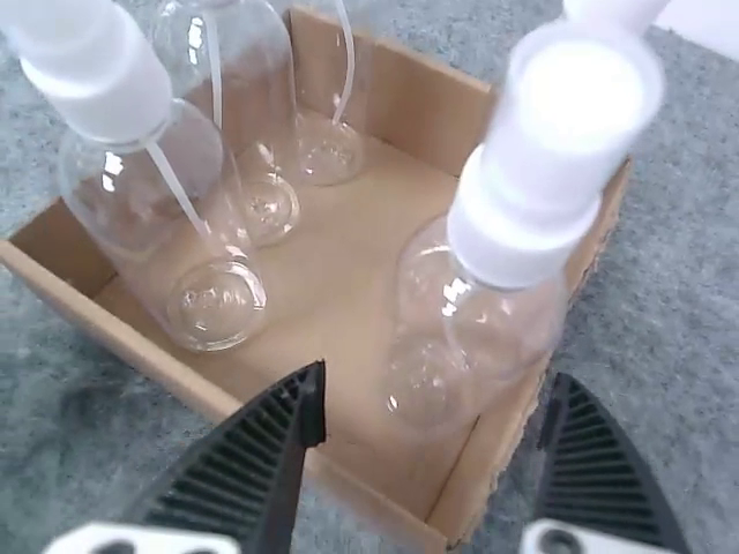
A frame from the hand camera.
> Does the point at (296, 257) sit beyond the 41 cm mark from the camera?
no
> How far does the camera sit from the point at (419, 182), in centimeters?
Approximately 24.3 cm.
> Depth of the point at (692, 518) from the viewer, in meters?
0.191 m, roughly.
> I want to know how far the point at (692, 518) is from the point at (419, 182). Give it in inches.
Around 6.8 in.
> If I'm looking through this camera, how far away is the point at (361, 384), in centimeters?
Approximately 20.1 cm.
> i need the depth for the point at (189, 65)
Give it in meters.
Around 0.164 m.
